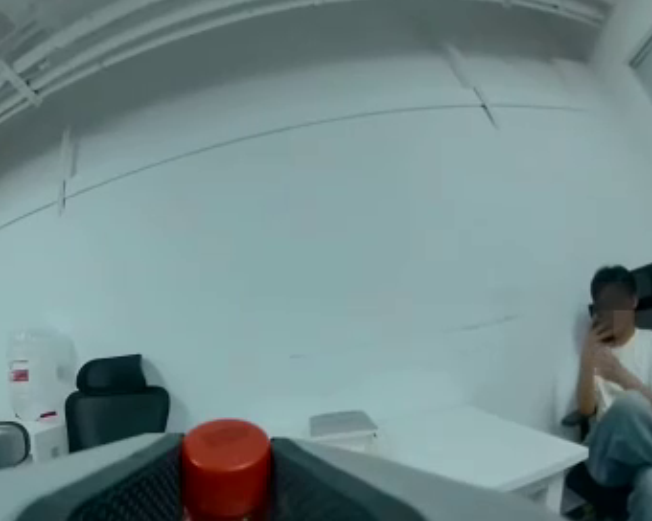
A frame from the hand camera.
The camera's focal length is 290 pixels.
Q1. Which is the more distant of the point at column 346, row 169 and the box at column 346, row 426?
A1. the point at column 346, row 169

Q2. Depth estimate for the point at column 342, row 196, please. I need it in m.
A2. 1.34 m

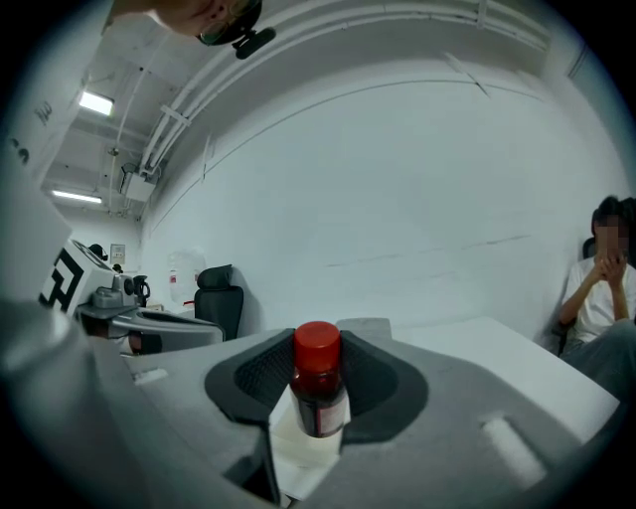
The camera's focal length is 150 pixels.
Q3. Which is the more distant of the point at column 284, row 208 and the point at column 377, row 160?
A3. the point at column 284, row 208

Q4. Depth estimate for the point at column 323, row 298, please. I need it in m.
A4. 0.71 m

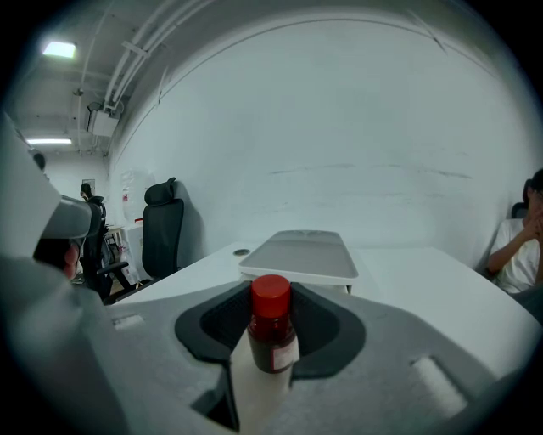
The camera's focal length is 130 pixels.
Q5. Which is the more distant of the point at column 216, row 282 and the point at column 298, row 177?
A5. the point at column 298, row 177

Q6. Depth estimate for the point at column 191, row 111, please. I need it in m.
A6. 0.63 m

